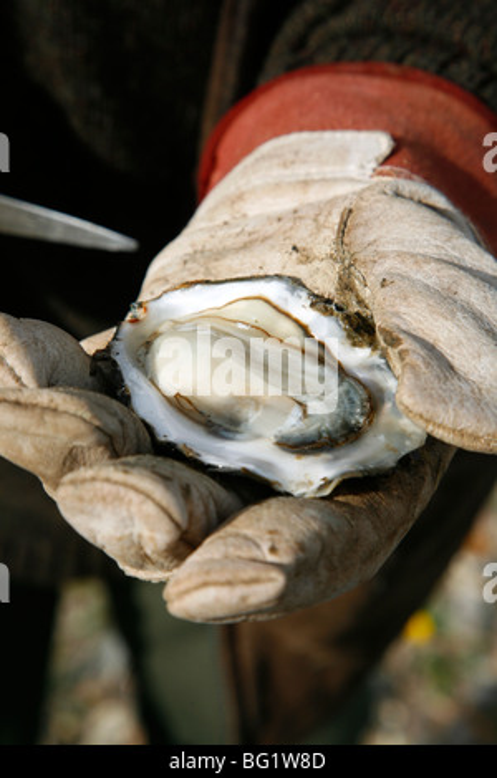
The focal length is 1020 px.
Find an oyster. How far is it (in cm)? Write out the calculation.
Pixel: (262, 383)
Edges: (120, 326), (418, 446)
Size in the image = √((418 - 120)² + (446 - 326)²) = 321 px
Actual size ≈ 9.3 cm
Distance = focal length × actual size / size in the image = 1020 × 9.3 / 321 = 29.6 cm
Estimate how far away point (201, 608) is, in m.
0.233
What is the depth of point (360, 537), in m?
0.257
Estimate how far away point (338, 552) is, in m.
0.250
